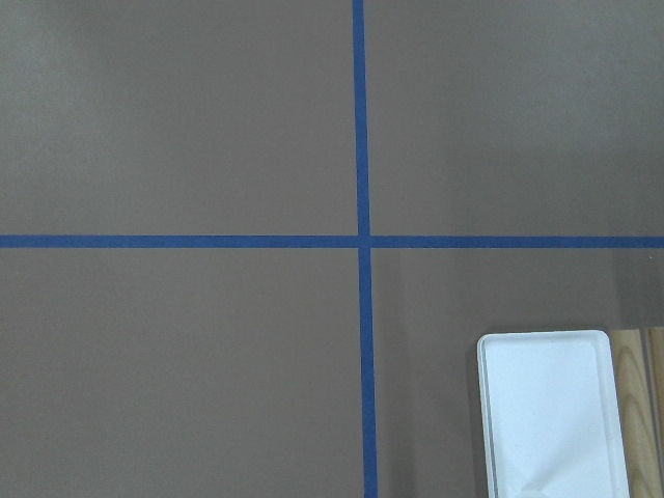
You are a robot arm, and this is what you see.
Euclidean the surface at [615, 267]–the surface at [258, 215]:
299 millimetres
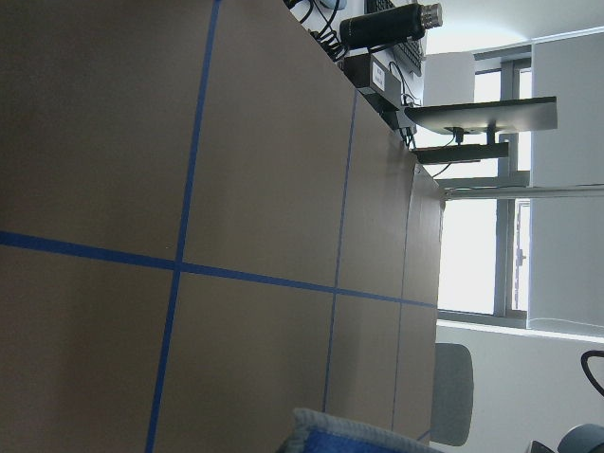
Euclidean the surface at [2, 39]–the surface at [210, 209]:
254 millimetres
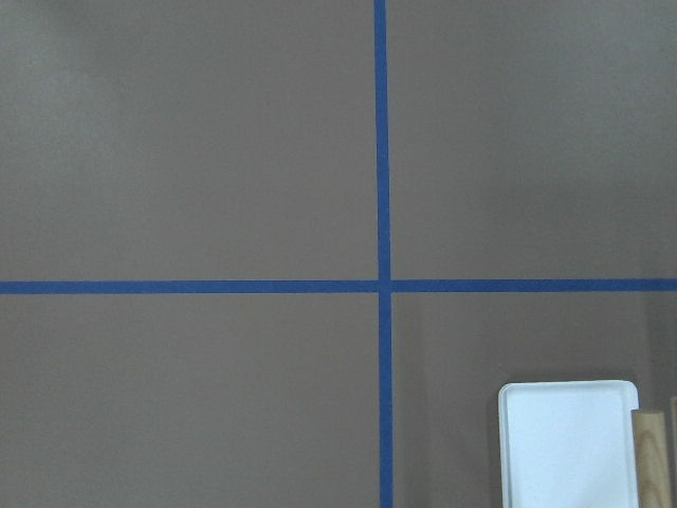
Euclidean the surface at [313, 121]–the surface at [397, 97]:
75 millimetres
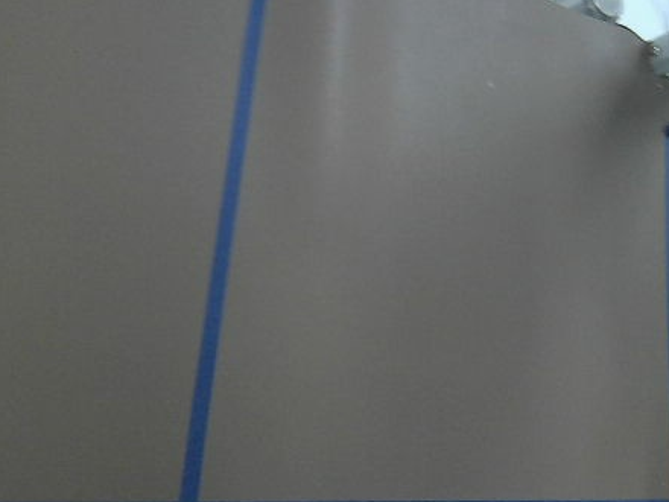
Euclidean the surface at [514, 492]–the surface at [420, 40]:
328 millimetres
